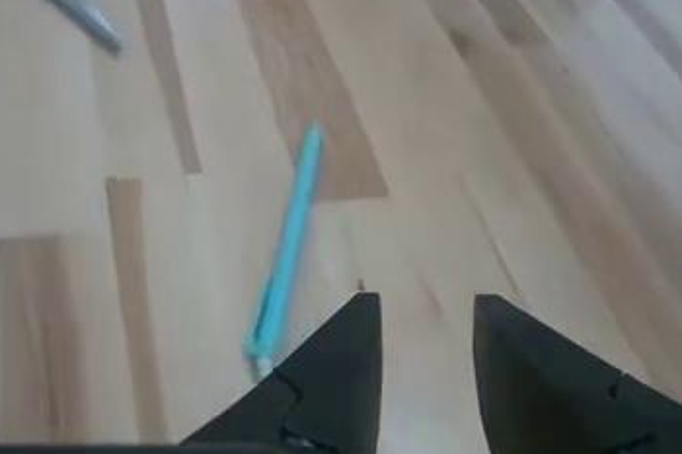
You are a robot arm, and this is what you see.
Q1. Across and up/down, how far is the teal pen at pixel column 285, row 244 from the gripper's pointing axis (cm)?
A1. left 4.8 centimeters, down 6.0 centimeters

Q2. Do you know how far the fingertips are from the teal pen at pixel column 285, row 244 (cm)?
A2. 18.2 centimeters

